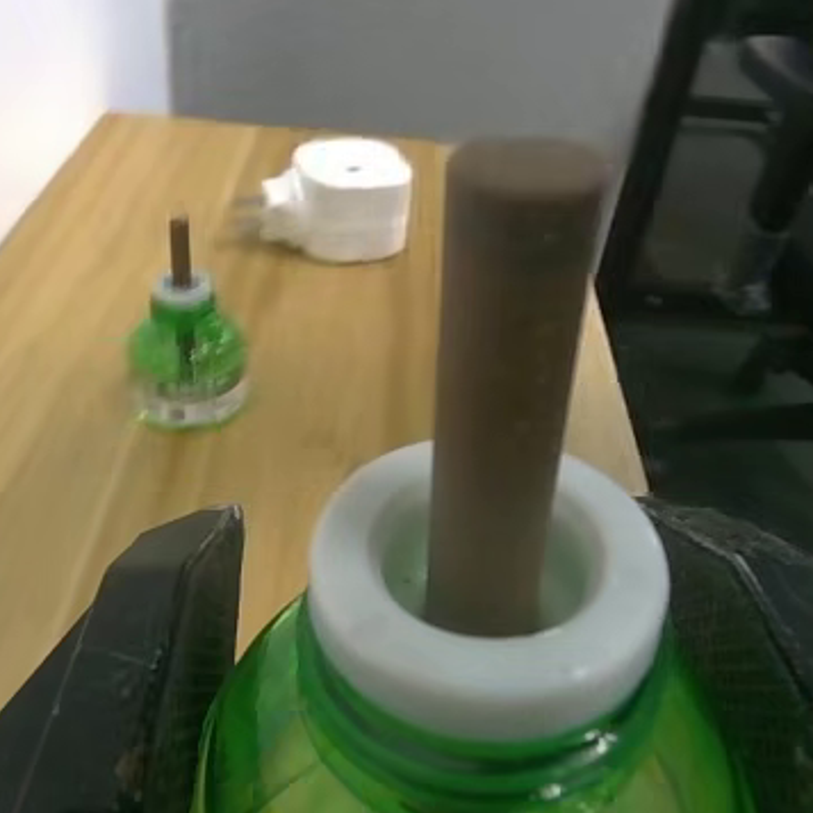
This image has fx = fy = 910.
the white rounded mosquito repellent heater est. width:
7.2 cm
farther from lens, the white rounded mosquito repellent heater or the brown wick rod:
The white rounded mosquito repellent heater
